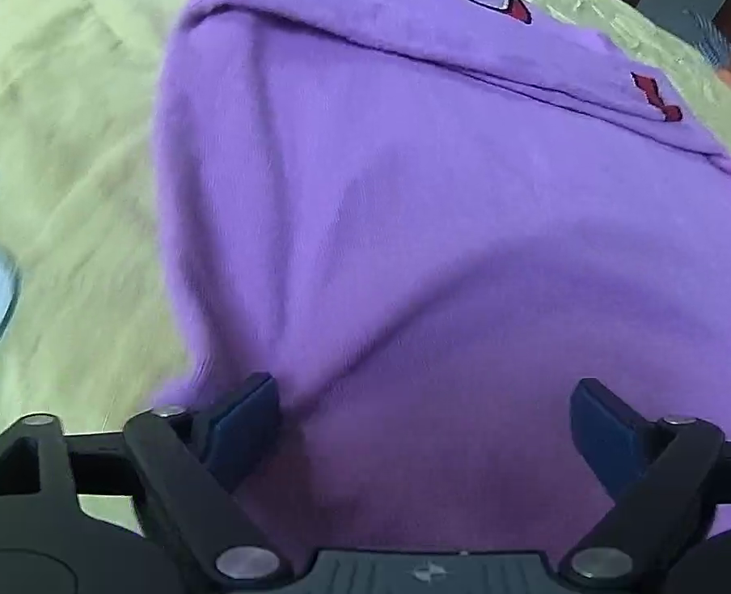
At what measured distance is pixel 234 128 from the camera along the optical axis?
0.224 metres

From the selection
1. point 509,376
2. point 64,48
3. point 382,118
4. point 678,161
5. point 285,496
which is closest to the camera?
point 285,496

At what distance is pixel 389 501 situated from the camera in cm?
15.2

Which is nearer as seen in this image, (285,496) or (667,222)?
(285,496)

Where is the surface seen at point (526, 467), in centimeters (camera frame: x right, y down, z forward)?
(4.7, 5.2, 17.2)

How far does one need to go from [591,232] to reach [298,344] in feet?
0.529

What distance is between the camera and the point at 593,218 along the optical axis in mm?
278

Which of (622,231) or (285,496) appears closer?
(285,496)

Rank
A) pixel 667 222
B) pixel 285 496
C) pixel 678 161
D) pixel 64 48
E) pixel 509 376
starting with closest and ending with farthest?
pixel 285 496 → pixel 509 376 → pixel 64 48 → pixel 667 222 → pixel 678 161

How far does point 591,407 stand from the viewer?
0.427 feet

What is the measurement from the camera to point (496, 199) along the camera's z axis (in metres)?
0.258

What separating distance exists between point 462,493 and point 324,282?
3.03 inches

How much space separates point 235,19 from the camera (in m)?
0.274

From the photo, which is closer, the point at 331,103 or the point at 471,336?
the point at 471,336

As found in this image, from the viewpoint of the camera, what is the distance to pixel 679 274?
0.900ft

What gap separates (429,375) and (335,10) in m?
0.233

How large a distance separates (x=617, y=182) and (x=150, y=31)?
273 millimetres

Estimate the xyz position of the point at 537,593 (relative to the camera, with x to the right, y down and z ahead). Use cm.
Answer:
(1.7, 3.1, 5.5)

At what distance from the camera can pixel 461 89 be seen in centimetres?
32.9

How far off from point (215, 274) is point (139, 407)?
0.157 feet

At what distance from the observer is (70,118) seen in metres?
0.201

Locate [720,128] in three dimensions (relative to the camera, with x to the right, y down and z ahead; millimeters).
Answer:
(383, -178, 551)

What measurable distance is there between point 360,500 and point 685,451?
0.288ft
